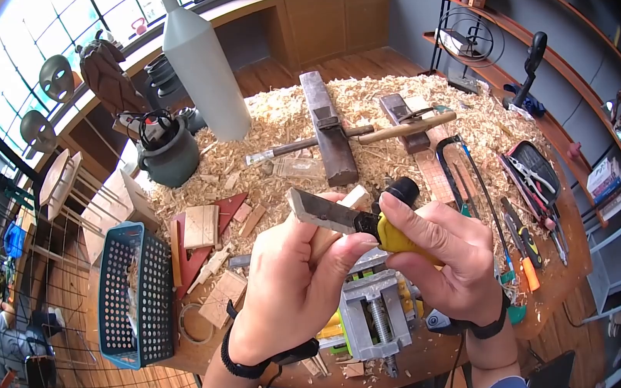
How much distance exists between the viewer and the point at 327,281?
151 millimetres

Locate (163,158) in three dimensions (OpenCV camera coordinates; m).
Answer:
(-0.308, -0.080, 0.426)

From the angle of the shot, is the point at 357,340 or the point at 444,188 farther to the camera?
the point at 444,188

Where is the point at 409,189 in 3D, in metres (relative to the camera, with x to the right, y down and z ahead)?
(0.179, -0.011, 0.403)

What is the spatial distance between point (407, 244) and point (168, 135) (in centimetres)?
50.8

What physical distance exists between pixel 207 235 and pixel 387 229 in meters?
0.40

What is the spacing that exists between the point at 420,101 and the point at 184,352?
0.86 meters

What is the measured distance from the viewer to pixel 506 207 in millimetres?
429

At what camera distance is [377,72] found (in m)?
1.99

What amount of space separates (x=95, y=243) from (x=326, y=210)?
57.2cm

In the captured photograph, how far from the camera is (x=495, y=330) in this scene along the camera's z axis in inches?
6.38

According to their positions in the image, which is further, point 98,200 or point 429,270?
point 98,200

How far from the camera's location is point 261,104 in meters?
0.64

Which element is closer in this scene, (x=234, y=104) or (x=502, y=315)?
(x=502, y=315)

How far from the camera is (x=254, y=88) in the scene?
2.00m

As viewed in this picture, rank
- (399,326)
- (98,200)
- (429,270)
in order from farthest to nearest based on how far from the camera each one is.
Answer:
(98,200) > (399,326) > (429,270)

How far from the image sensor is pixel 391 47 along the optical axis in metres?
2.09

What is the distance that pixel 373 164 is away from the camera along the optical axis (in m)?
0.49

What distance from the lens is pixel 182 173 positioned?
0.49 m

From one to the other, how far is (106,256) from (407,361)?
0.63 meters

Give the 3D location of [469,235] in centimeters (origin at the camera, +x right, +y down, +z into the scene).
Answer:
(12.3, 3.0, 15.1)

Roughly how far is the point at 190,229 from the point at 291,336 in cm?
39.6

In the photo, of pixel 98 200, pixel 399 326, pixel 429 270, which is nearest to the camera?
pixel 429 270
